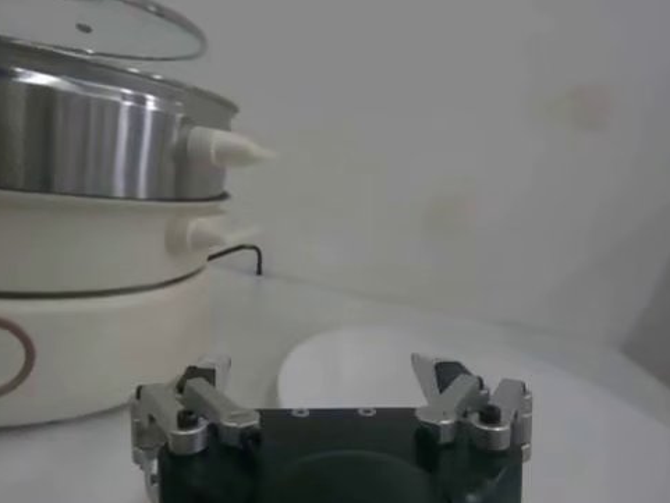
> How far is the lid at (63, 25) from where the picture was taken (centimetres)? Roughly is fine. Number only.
66
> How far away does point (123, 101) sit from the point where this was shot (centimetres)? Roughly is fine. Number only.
25
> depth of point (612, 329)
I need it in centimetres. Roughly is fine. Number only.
71
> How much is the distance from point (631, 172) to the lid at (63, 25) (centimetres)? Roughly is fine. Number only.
85
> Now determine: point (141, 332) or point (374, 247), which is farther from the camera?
point (374, 247)
